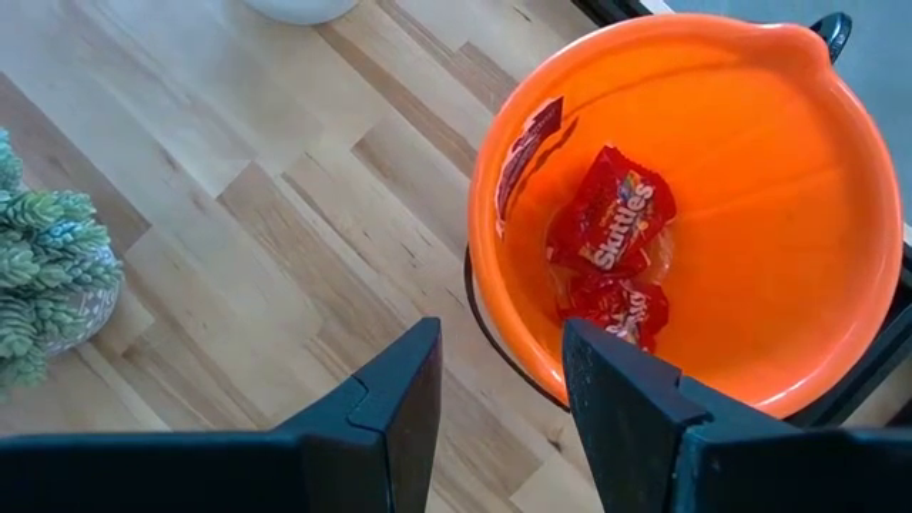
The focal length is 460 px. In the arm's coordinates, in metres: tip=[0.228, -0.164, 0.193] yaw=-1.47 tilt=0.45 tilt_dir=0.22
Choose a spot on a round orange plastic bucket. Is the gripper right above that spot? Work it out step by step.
Round orange plastic bucket: pixel (714, 93)
Going straight down, the gripper lands at: (503, 320)
Gap right in the image ≈ 0.096 m
Gap up in the image ≈ 0.102 m
Image right, in the arm's axes = (cos(yaw), sin(yaw)) = (cos(-1.47), sin(-1.47)) = (0.101, -0.995)
Image up, in the arm's axes = (-sin(yaw), cos(yaw)) = (0.995, 0.101)
Move = gap right · image right + gap up · image up = 0.096 · (0.101, -0.995) + 0.102 · (0.995, 0.101) = (0.111, -0.085) m
Goal = tip + move = (0.228, -0.164) + (0.111, -0.085) = (0.339, -0.249) m
Distance to move = √(0.111² + (-0.085)²) = 0.140 m
Lined up (within 0.02 m)? 0.140 ≥ 0.02, so no
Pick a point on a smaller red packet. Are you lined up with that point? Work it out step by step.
Smaller red packet: pixel (619, 211)
Going straight down, the gripper lands at: (503, 320)
Gap right in the image ≈ 0.074 m
Gap up in the image ≈ 0.063 m
Image right, in the arm's axes = (cos(yaw), sin(yaw)) = (cos(-1.47), sin(-1.47)) = (0.101, -0.995)
Image up, in the arm's axes = (-sin(yaw), cos(yaw)) = (0.995, 0.101)
Move = gap right · image right + gap up · image up = 0.074 · (0.101, -0.995) + 0.063 · (0.995, 0.101) = (0.070, -0.067) m
Goal = tip + move = (0.228, -0.164) + (0.070, -0.067) = (0.298, -0.231) m
Distance to move = √(0.070² + (-0.067)²) = 0.097 m
Lined up (within 0.02 m)? 0.097 ≥ 0.02, so no
